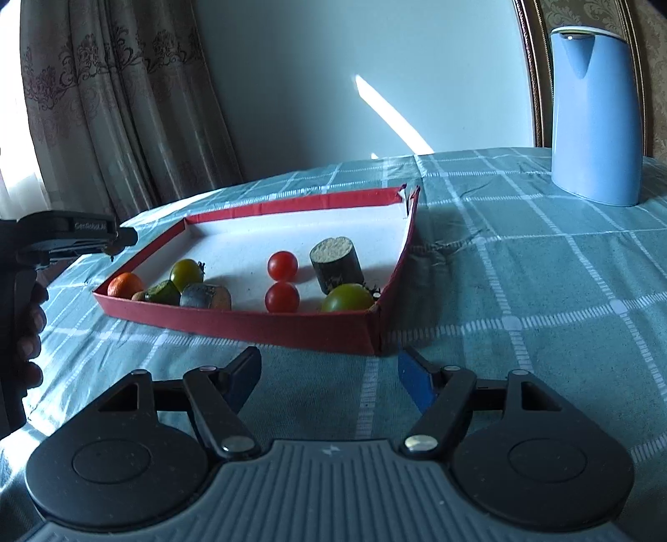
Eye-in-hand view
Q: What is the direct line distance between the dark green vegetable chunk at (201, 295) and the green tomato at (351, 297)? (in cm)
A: Close to 11.1 cm.
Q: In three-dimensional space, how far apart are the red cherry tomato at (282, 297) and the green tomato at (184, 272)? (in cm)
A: Somewhere around 11.6 cm.
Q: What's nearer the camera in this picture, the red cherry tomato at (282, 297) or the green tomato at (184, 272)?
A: I'd say the red cherry tomato.
